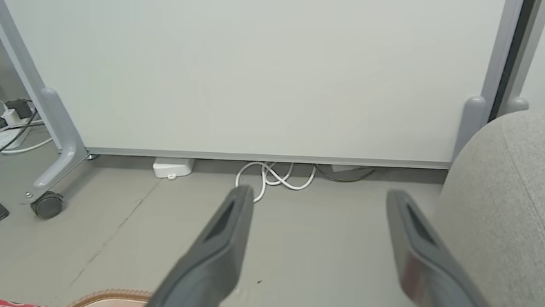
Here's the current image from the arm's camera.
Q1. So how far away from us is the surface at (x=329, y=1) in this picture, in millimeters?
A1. approx. 594 millimetres

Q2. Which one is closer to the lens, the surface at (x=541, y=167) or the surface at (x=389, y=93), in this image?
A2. the surface at (x=541, y=167)

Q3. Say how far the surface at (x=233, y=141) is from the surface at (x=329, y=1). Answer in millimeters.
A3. approx. 377 millimetres

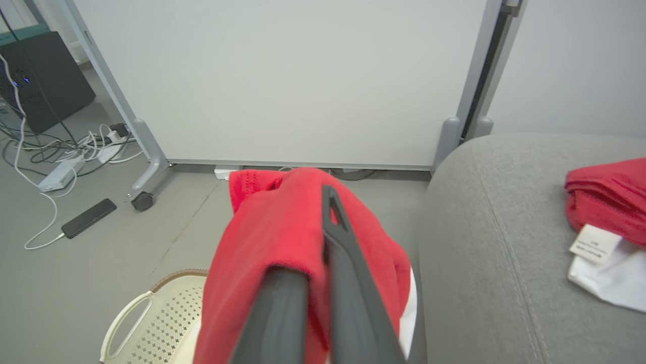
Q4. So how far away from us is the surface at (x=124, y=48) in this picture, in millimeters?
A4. approx. 632 millimetres

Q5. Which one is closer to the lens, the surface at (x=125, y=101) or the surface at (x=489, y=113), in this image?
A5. the surface at (x=489, y=113)

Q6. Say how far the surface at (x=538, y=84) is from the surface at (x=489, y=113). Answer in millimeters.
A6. approx. 113 millimetres

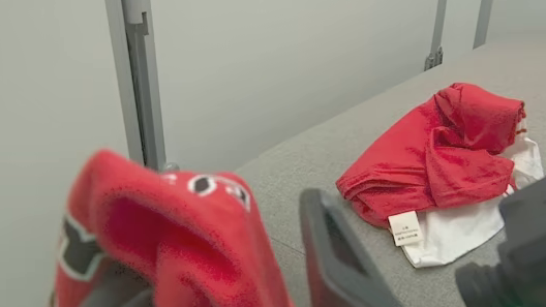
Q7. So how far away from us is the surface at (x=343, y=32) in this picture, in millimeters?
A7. approx. 1173 millimetres

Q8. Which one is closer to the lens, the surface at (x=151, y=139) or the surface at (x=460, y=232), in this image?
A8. the surface at (x=460, y=232)

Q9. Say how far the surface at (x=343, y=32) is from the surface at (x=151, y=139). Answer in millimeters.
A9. approx. 560 millimetres

